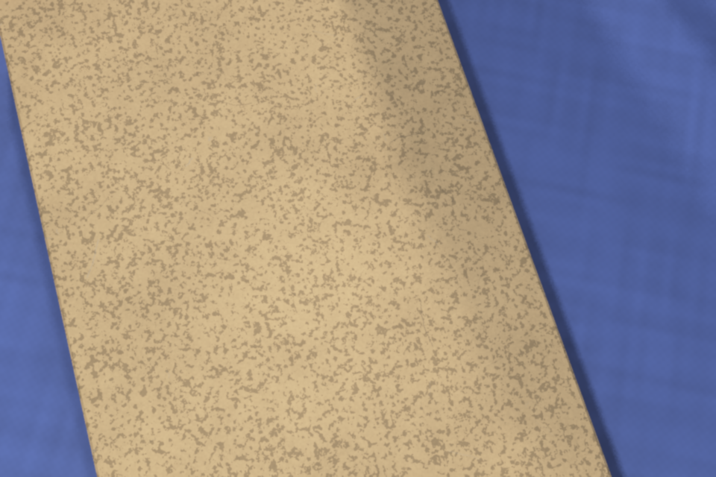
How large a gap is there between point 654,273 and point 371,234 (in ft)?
0.30

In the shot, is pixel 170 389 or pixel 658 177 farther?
pixel 658 177

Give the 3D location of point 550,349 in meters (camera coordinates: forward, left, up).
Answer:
(0.249, -0.053, -0.031)

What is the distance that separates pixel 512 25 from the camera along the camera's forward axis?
11.89 inches

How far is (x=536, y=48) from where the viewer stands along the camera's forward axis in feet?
0.98

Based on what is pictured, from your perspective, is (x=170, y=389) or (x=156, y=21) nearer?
(x=170, y=389)

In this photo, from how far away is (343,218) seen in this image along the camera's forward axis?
0.844 feet

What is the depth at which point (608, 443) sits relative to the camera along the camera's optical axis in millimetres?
265

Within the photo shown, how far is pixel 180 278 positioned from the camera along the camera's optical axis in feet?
0.82

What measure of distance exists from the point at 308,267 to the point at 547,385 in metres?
0.07

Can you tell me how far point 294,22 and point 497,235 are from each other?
88 millimetres

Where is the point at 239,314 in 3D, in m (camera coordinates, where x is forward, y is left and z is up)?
(0.248, 0.032, -0.021)

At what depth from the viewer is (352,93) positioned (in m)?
0.27

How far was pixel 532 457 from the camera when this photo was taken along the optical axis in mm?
241

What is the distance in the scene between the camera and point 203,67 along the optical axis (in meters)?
0.27

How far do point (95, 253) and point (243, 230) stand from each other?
41 mm

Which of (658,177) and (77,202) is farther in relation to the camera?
(658,177)

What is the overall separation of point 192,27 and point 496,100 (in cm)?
9.9

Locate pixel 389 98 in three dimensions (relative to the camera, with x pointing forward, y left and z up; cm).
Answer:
(26.8, -0.9, 4.1)

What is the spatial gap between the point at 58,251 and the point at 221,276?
0.149 ft

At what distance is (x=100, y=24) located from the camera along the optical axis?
271 mm
